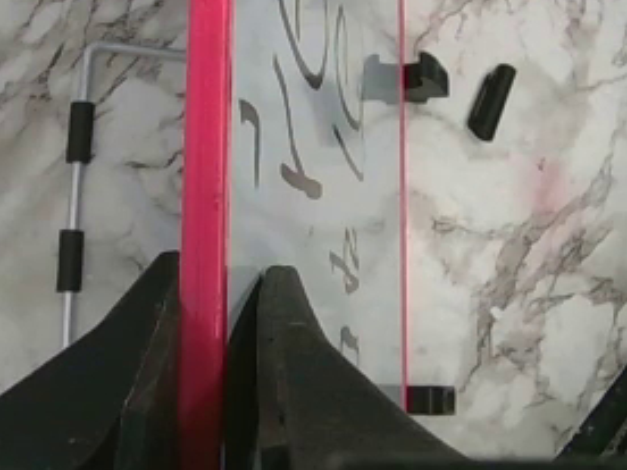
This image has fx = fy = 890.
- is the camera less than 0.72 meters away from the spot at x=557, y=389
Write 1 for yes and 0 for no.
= 1
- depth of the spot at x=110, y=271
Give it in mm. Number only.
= 375
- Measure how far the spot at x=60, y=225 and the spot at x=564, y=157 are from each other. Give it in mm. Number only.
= 264
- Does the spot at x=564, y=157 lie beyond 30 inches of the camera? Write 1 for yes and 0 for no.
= 0
